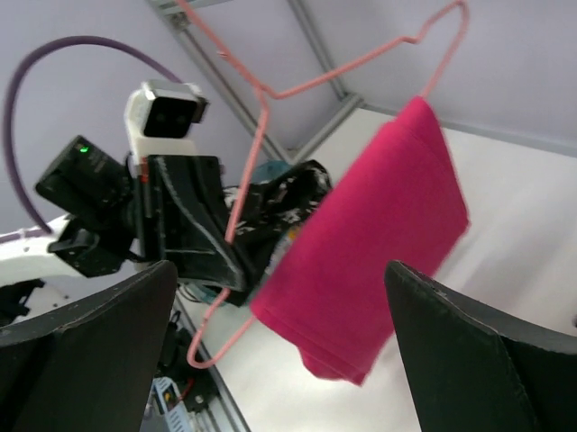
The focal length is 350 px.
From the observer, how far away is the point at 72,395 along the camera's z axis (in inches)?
3.01

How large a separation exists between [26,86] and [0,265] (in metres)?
0.40

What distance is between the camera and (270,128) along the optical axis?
37.49 inches

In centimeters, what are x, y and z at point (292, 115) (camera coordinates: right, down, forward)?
(1.1, -28.6, 97.4)

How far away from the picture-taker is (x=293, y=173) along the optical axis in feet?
2.23

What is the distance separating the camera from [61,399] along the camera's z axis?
7.3cm

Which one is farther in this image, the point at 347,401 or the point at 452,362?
the point at 347,401

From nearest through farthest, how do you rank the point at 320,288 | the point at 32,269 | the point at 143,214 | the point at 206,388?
the point at 143,214
the point at 320,288
the point at 32,269
the point at 206,388

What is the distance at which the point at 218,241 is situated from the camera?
0.26 meters

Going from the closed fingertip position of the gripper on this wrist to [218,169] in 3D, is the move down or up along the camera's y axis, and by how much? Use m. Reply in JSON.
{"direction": "up", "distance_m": 0.063}

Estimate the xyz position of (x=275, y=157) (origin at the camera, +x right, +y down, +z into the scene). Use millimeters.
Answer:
(-34, -161, 932)

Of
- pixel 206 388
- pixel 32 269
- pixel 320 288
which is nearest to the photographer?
pixel 320 288

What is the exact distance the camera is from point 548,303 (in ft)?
1.58

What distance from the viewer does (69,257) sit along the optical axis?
385 mm

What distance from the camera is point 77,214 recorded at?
335 millimetres

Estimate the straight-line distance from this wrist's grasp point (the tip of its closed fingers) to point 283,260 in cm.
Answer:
16.4

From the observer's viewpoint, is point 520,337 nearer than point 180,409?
Yes

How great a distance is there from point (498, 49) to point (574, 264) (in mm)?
362

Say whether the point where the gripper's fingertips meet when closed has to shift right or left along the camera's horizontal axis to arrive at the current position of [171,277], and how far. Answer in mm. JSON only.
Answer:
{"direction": "left", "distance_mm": 43}

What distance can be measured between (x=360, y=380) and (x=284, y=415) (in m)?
0.27

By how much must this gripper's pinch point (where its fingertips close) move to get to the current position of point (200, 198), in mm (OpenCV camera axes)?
(-67, -37, 136)

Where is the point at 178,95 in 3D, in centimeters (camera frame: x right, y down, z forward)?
(-8.8, -9.8, 28.0)

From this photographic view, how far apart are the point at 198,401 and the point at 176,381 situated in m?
0.08

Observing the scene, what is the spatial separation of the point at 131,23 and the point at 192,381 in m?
0.71

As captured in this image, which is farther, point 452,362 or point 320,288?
point 320,288

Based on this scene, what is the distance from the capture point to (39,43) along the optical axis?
62.7cm

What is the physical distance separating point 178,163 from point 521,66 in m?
0.59
